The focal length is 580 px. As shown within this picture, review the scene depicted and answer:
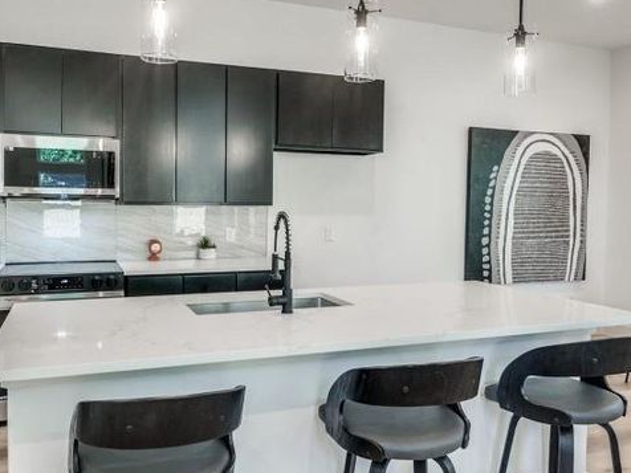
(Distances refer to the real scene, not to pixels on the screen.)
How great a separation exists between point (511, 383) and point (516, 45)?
145 cm

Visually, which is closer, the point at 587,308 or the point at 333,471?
the point at 333,471

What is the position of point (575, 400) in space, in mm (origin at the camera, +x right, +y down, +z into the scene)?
(977, 621, 2320)

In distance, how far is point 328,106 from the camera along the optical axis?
14.2 feet

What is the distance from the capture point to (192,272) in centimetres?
371

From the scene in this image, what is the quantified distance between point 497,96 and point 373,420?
13.9 feet

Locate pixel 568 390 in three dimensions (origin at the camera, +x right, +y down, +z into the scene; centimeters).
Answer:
(99, 61, 243)

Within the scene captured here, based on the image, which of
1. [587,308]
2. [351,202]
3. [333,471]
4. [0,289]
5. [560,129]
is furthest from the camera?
[560,129]

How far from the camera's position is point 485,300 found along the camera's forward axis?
277cm

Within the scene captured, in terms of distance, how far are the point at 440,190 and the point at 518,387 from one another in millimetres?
3223

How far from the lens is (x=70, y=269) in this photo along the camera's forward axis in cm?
349

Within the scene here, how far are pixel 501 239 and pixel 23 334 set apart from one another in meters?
4.57

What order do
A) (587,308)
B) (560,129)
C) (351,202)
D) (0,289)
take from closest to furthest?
1. (587,308)
2. (0,289)
3. (351,202)
4. (560,129)

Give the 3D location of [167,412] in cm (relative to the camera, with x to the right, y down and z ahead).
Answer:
(-37, 44, 142)

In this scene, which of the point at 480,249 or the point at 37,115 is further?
the point at 480,249

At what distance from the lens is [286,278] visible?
238cm

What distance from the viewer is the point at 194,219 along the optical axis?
4.29 meters

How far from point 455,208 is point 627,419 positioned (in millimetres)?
2173

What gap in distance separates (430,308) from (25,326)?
5.27 feet

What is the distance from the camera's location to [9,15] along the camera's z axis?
369 centimetres

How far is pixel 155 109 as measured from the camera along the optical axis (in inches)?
148

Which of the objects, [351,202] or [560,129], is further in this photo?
[560,129]

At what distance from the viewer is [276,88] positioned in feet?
13.6
